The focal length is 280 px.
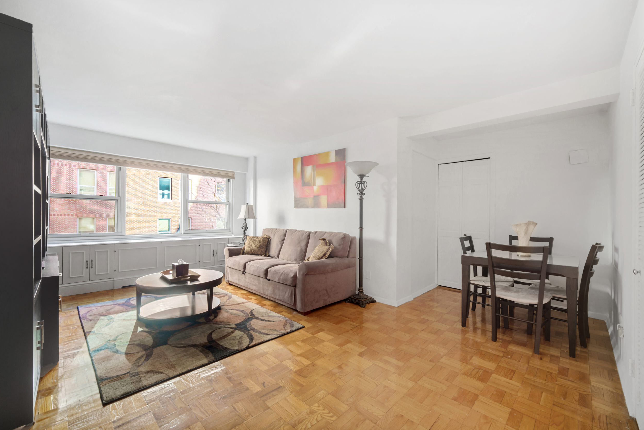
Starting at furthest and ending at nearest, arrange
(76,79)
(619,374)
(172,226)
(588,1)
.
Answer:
(172,226)
(76,79)
(619,374)
(588,1)

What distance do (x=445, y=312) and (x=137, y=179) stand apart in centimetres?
546

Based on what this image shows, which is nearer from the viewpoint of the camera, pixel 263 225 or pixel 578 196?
pixel 578 196

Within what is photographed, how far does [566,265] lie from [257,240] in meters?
4.10

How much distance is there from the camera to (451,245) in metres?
4.52

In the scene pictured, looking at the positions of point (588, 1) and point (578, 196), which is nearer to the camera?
point (588, 1)

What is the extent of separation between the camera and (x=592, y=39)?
2.02m

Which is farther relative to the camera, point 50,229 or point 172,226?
point 172,226

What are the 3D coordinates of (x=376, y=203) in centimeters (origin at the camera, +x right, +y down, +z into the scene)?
(76, -16, 391)

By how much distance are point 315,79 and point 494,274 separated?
2.52m

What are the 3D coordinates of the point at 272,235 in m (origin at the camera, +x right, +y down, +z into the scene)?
(-0.90, 0.38, 5.04)

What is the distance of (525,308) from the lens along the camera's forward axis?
10.0 ft

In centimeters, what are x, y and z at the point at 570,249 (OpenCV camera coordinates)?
(306, 43, 343)

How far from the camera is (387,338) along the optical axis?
107 inches

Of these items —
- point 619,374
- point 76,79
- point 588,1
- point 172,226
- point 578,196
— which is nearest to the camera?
point 588,1

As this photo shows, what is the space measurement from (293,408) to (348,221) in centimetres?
280

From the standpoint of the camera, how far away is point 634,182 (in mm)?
1639

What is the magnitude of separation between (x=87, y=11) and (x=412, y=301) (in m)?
4.27

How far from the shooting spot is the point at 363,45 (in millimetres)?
2099

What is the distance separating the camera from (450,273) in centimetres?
456

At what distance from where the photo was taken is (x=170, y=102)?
3.24 m

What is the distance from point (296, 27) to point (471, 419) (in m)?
2.69

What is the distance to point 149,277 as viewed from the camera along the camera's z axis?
10.5ft
